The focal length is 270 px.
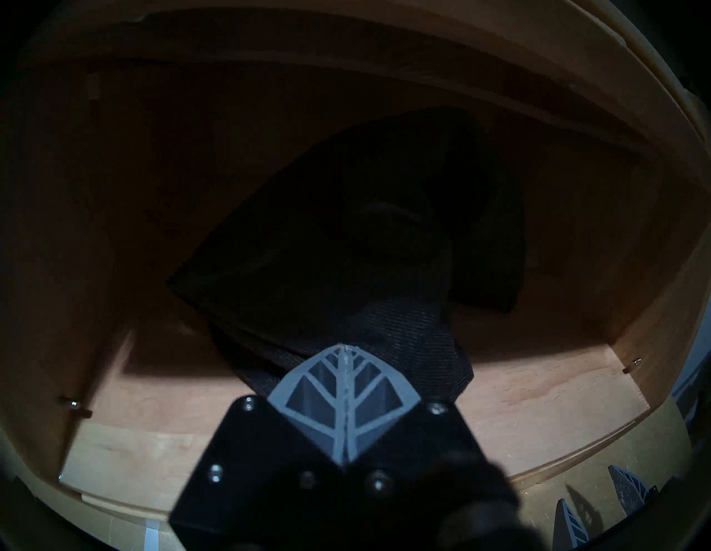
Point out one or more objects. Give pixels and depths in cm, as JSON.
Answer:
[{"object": "pants", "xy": [385, 238], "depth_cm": 15.8}]

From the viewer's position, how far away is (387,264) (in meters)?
0.16

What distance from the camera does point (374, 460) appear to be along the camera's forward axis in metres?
0.06

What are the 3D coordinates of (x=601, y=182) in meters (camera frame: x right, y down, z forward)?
(0.228, -0.084, 0.207)

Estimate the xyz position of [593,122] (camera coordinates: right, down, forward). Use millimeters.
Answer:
(191, -120, 170)

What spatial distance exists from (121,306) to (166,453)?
102 millimetres

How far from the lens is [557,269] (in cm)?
26.1

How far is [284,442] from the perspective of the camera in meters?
0.06

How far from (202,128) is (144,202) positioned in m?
0.15

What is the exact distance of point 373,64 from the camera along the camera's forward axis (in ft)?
0.59

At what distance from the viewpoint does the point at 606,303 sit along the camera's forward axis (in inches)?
8.06

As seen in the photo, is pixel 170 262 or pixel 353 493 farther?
pixel 170 262

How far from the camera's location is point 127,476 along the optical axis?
8.8 centimetres

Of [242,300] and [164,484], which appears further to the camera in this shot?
[242,300]

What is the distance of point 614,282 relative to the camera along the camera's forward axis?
19.9 cm

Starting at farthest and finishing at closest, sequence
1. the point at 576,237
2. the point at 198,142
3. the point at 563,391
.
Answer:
the point at 198,142, the point at 576,237, the point at 563,391

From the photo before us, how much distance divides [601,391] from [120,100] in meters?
0.37

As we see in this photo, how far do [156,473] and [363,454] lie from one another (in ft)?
0.34
